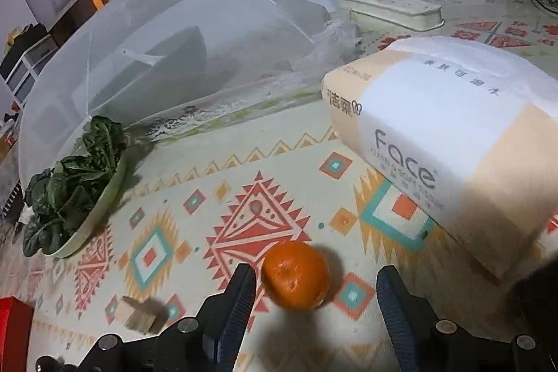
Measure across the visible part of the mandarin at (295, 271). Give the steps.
Physical size ≈ 3.1 cm
Endpoints: (295, 241), (295, 308)
Size in pixels = 308 - 241 = 67 px
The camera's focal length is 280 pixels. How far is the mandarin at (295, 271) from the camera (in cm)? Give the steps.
Depth = focal length × physical size / size in pixels = 280 × 3.1 / 67 = 13.0 cm
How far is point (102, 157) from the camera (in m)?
0.237
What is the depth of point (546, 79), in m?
0.099
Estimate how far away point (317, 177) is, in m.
0.186
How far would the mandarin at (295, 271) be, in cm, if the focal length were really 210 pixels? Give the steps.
Depth = focal length × physical size / size in pixels = 210 × 3.1 / 67 = 9.7 cm
